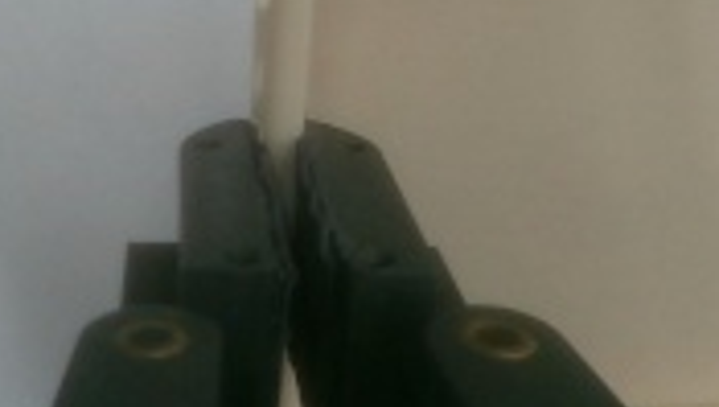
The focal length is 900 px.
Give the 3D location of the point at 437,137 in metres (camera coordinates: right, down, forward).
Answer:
(0.007, -0.007, 0.090)

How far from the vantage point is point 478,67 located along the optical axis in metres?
0.089

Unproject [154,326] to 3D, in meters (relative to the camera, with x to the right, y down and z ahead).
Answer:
(-0.016, 0.010, 0.069)

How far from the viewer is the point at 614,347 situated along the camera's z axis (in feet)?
0.335

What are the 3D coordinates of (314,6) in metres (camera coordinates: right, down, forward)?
(-0.004, -0.019, 0.084)

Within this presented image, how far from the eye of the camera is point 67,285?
0.519 ft

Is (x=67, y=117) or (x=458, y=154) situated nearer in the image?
(x=458, y=154)

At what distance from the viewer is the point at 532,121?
9.2cm

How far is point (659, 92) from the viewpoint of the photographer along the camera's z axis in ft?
0.310

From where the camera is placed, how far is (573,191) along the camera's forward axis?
0.095m

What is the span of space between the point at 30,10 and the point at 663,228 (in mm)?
121

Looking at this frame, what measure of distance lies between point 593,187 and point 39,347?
0.337ft

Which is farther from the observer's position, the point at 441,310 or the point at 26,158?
the point at 26,158

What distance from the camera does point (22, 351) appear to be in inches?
6.00

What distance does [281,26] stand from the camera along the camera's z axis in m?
0.080

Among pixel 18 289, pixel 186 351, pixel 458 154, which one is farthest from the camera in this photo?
pixel 18 289

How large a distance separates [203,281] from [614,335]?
49 millimetres

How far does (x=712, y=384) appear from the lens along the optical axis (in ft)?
0.354

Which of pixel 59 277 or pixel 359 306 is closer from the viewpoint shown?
pixel 359 306

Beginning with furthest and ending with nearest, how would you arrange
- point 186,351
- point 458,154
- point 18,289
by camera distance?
point 18,289 > point 458,154 > point 186,351

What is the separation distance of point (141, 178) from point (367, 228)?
4.12 inches

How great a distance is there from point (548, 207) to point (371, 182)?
0.023 metres

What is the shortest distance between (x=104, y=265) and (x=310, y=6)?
0.097 m
